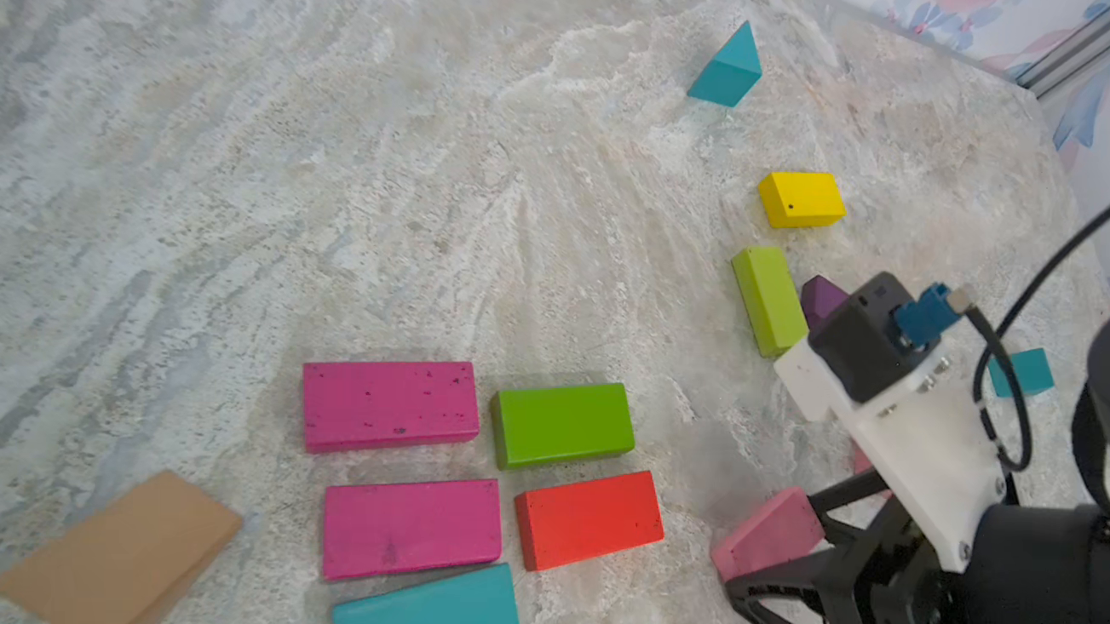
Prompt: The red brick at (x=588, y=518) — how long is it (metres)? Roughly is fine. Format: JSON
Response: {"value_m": 0.06}

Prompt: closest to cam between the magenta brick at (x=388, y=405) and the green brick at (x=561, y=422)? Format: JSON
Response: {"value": "magenta brick"}

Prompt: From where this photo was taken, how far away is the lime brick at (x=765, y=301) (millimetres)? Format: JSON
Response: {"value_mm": 328}

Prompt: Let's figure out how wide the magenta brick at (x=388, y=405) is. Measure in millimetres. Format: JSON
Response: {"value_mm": 30}

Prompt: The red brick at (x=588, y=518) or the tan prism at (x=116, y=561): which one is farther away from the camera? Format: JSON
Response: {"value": "red brick"}

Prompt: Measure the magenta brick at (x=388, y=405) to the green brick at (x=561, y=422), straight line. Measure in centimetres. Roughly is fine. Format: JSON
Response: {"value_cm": 7}

